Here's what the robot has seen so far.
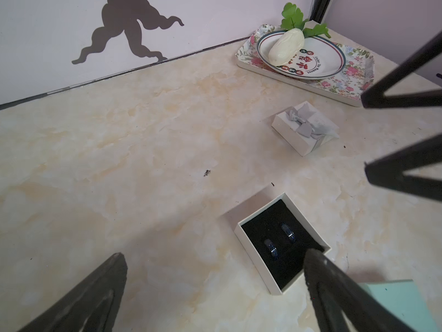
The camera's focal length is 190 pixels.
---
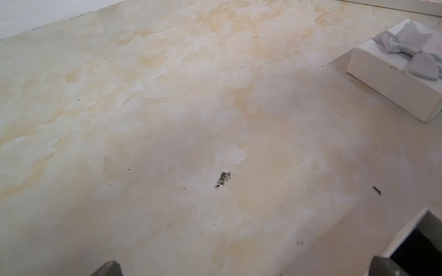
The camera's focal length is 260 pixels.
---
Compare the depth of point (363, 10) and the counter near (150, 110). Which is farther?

point (363, 10)

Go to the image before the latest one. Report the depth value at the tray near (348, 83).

around 41.7cm

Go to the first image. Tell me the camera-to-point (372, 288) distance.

around 19.4cm

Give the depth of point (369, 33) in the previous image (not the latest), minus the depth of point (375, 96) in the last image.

36.0cm

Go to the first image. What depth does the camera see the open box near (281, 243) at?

around 21.0cm

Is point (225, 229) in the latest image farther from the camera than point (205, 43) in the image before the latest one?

no

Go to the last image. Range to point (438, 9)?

around 26.2cm

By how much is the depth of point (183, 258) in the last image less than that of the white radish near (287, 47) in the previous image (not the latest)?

25.1cm

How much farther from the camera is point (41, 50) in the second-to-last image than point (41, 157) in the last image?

12.2cm

